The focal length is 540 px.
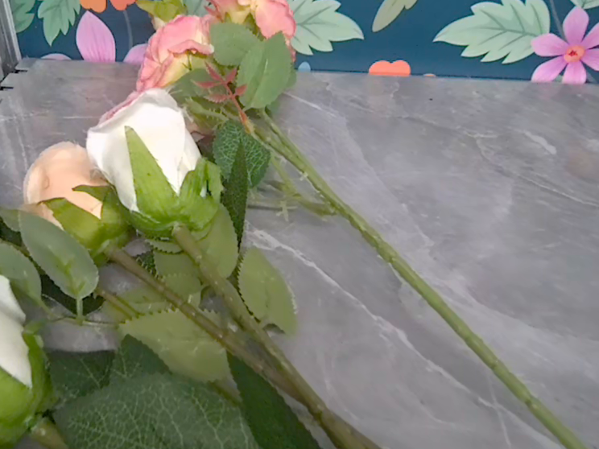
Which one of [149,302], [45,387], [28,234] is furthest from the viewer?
[149,302]

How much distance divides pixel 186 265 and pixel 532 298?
0.16 meters

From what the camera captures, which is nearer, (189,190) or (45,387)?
(45,387)

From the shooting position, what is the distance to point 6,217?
226mm

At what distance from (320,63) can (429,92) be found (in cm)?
10.2

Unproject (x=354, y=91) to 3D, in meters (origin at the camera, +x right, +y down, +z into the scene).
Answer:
(0.036, -0.092, 0.409)

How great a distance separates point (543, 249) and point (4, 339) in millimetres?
260

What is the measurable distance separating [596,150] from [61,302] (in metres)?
0.33

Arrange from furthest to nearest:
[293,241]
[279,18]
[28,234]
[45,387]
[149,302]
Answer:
[279,18]
[293,241]
[149,302]
[28,234]
[45,387]

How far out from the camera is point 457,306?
268mm

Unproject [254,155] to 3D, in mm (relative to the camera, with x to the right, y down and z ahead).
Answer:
(-27, -35, 288)

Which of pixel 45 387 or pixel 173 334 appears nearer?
pixel 45 387

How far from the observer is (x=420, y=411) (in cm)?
22.6

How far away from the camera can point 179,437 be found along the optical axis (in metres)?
0.18

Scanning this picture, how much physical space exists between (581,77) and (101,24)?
1.276 feet

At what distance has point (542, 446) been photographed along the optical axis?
0.728ft

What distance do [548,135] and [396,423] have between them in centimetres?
23.8

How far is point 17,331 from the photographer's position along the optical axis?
191 mm

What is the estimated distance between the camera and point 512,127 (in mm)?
388

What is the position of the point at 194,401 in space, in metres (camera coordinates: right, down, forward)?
(-0.038, 0.058, 0.186)

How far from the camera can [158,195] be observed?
0.22 meters

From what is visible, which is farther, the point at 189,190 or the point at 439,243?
the point at 439,243

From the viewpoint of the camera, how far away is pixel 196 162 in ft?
0.78
